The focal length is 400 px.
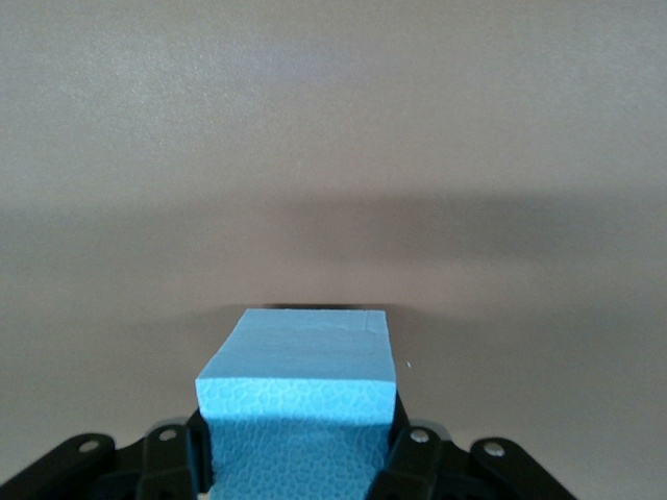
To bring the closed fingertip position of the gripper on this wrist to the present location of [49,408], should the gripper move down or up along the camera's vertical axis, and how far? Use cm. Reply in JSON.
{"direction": "down", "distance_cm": 2.1}

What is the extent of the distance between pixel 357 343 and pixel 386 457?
0.038 metres

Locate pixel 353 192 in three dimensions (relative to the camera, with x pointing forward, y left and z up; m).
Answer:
(0.176, -0.008, 0.026)

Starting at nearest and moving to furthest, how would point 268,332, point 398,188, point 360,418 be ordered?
point 360,418 < point 268,332 < point 398,188

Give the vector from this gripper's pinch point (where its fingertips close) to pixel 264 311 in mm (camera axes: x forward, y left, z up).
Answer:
(12, 21, 33)

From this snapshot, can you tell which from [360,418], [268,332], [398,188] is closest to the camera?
[360,418]

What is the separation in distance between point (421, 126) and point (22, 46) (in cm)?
16.7

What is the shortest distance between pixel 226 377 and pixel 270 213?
0.080 m

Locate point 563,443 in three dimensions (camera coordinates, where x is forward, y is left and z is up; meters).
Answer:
(0.205, -0.116, -0.098)

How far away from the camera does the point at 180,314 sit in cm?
19.1

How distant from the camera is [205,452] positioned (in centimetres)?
12.3

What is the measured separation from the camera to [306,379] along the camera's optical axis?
11.9 cm

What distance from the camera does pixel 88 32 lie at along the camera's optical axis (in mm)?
162

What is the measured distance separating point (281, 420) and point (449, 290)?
10.0cm

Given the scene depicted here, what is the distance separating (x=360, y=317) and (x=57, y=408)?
0.545ft

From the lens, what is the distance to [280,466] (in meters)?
0.120

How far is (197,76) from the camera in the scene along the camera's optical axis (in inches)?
6.52

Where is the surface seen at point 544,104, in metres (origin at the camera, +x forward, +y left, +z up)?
(0.165, -0.086, 0.061)

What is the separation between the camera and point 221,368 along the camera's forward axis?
12.6cm

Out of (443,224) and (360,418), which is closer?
(360,418)

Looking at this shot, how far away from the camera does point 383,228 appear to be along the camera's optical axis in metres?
0.180

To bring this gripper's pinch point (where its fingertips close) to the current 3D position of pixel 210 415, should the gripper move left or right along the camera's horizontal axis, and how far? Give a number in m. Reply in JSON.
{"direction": "left", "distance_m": 0.028}

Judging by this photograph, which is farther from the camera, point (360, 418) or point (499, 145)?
point (499, 145)

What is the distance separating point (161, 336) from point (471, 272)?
150 millimetres

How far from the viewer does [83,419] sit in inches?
8.14

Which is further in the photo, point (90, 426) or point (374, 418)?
point (90, 426)

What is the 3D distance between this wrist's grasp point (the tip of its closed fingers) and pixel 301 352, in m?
0.037
